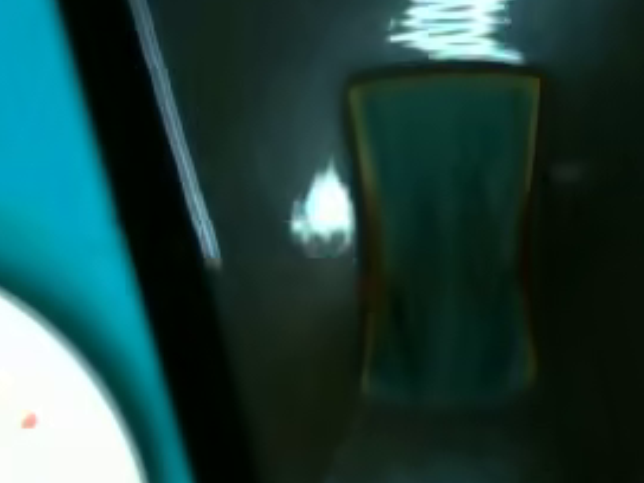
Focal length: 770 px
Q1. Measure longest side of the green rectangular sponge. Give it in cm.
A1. I'd guess 10.6 centimetres.

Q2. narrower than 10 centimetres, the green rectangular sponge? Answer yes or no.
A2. yes

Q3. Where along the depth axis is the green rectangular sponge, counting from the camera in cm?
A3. Close to 24.0 centimetres.

